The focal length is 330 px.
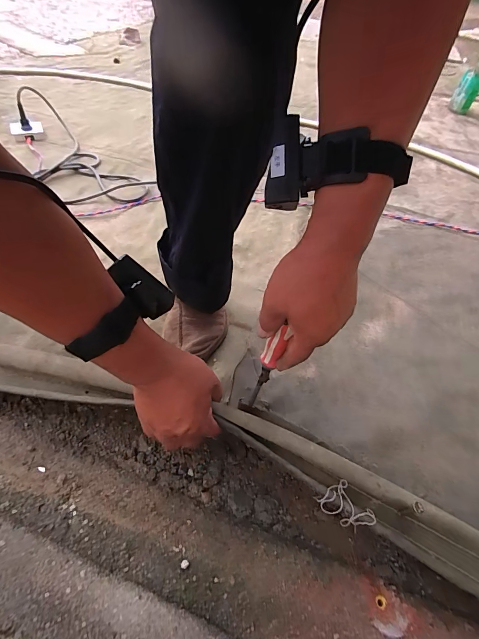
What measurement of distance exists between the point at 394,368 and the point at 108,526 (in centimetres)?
46.0

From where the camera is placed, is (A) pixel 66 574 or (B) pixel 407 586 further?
(B) pixel 407 586

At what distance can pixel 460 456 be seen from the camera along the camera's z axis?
1.470 ft

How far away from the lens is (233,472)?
16.38 inches

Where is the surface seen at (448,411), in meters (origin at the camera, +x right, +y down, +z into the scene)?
(0.308, 0.135, 0.490)

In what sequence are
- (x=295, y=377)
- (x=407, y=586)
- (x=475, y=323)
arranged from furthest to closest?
(x=475, y=323), (x=295, y=377), (x=407, y=586)

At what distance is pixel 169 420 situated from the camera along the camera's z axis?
0.34 metres

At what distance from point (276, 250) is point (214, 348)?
1.037ft

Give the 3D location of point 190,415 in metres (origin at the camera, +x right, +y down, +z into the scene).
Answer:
(-0.049, 0.098, 0.338)

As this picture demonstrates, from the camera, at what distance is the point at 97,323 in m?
0.27

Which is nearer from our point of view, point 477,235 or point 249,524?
point 249,524

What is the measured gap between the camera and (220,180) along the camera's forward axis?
14.10 inches

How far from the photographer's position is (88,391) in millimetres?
426

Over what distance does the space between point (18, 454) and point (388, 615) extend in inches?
16.98

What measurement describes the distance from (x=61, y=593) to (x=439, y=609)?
1.177 feet

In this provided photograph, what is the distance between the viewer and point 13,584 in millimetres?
291

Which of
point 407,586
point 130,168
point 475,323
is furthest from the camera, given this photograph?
point 130,168

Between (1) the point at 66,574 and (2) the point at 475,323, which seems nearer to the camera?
(1) the point at 66,574

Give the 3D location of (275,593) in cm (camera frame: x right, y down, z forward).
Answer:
(3.5, 26.4, 32.0)

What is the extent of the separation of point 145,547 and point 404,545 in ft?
0.85

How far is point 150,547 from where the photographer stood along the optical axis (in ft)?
1.12

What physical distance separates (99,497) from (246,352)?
0.28m

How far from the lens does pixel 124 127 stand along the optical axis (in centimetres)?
108.2
